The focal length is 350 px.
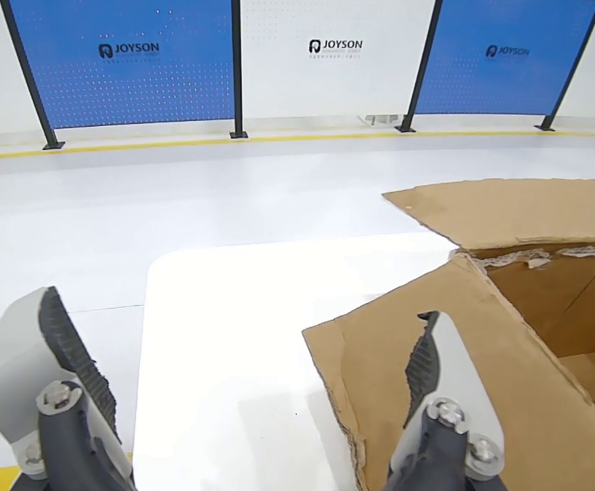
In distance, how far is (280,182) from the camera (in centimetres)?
227.2

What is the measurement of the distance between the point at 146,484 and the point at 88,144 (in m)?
2.894

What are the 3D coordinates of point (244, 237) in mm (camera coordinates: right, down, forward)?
(-265, -41, 1757)

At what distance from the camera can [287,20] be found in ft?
8.564

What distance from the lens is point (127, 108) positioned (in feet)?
8.416

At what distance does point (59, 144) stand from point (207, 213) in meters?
1.515

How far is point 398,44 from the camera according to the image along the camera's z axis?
114.61 inches

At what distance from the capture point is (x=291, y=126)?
9.861 feet

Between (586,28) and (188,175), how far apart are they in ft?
11.575

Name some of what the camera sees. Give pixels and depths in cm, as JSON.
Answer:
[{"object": "table", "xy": [194, 430], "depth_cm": 27.9}]

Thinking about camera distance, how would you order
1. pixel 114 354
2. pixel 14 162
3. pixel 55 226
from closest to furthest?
pixel 114 354 → pixel 55 226 → pixel 14 162

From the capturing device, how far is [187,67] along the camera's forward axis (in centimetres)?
255.8

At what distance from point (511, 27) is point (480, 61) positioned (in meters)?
0.318

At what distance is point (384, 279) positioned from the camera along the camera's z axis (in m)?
0.490

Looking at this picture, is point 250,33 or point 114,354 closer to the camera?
point 114,354

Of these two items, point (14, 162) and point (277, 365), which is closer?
point (277, 365)

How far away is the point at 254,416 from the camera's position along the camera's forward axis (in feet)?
0.980

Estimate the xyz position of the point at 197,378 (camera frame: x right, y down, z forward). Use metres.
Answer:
(-0.098, 0.130, 0.323)
